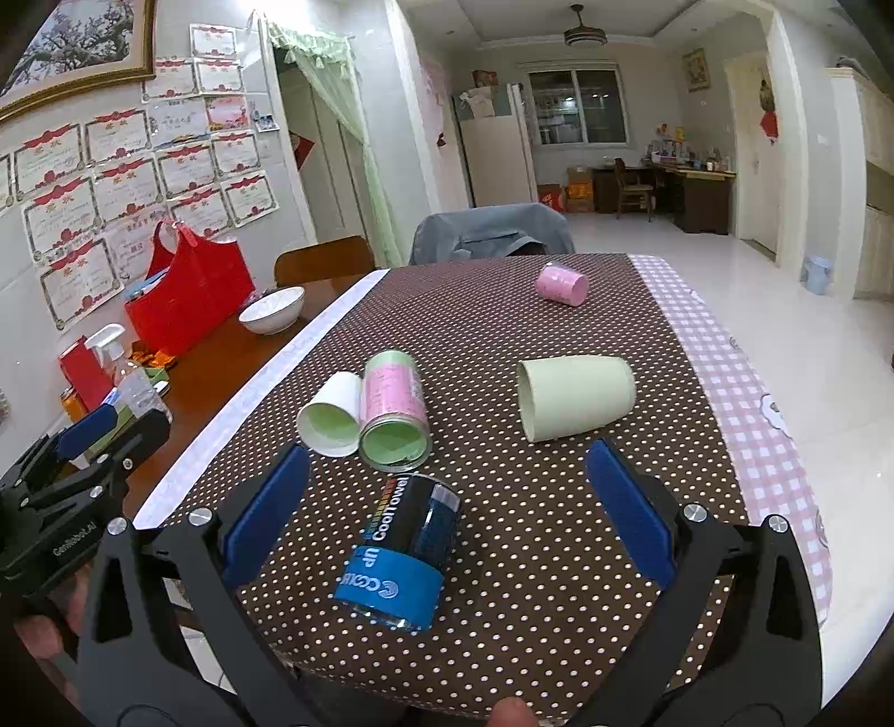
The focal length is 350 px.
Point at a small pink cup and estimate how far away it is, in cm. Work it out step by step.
Pixel: (560, 283)
Opposite edges: (557, 301), (568, 267)
Span in pixels = sqrt((568 - 557)**2 + (301 - 267)**2) = 36 px
Physical span ~ 5.8 cm
Distance from the camera = focal length * physical span / span in pixels = 350 * 5.8 / 36 = 56.4 cm
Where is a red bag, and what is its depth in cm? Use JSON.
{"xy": [206, 283], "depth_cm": 81.7}
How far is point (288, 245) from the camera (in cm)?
144.9
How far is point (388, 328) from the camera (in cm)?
59.9
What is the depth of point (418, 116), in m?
2.002
